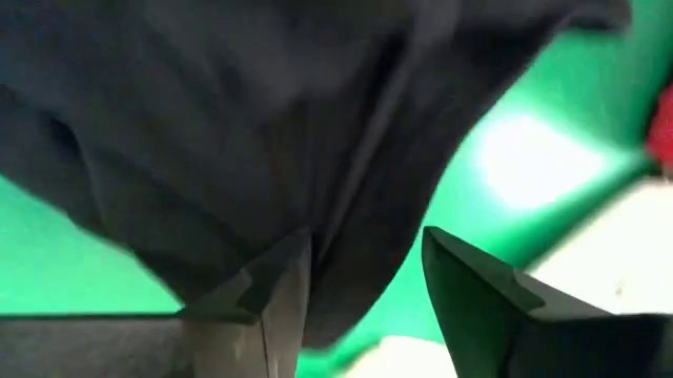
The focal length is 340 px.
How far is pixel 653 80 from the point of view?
0.231 m

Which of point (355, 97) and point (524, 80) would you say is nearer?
point (355, 97)

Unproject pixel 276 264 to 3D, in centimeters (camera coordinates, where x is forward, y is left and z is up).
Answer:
(7.6, 1.3, -1.7)

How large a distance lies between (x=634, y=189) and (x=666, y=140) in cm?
4.8

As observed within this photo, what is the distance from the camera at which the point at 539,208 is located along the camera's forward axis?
0.752 feet

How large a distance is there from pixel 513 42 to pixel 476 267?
0.130 meters

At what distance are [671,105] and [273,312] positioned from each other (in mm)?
300

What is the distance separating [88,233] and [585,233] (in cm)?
29.3

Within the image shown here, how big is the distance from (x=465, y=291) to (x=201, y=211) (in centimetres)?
9.2

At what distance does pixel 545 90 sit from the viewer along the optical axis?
7.26 inches

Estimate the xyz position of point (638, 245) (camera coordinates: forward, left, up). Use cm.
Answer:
(28.6, -25.7, -4.9)

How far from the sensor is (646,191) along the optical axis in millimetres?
259

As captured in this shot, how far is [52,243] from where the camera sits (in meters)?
0.104

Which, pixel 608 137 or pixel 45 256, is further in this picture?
pixel 608 137

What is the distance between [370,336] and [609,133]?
211mm

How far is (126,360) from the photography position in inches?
1.38

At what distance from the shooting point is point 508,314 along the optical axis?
0.064 meters

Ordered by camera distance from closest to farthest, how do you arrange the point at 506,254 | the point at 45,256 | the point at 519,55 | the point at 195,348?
the point at 195,348, the point at 45,256, the point at 519,55, the point at 506,254

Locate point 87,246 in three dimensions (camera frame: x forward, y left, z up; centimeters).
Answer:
(10.9, 8.0, -1.9)

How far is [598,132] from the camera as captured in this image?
0.226m

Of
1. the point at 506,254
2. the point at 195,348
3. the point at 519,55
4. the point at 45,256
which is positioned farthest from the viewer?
the point at 506,254

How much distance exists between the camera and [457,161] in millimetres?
174

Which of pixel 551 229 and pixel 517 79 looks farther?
pixel 551 229
